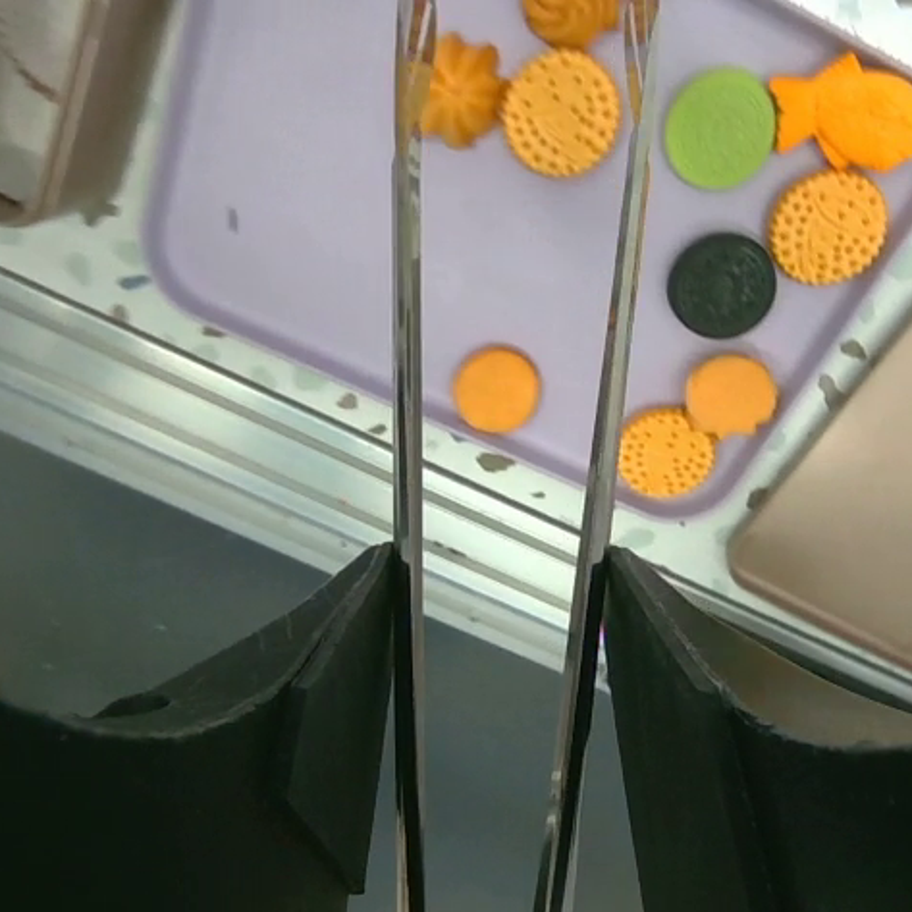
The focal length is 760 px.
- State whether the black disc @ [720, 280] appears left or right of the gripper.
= right
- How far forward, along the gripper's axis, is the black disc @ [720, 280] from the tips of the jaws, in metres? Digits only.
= 0.191
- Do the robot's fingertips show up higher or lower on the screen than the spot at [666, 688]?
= higher
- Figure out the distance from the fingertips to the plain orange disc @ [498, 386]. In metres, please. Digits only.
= 0.223
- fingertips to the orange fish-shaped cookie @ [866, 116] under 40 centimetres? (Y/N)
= Y
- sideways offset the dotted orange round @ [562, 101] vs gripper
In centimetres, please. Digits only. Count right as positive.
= 2.3
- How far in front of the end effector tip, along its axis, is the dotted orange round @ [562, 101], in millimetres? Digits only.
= 227
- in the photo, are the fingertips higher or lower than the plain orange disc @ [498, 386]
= lower
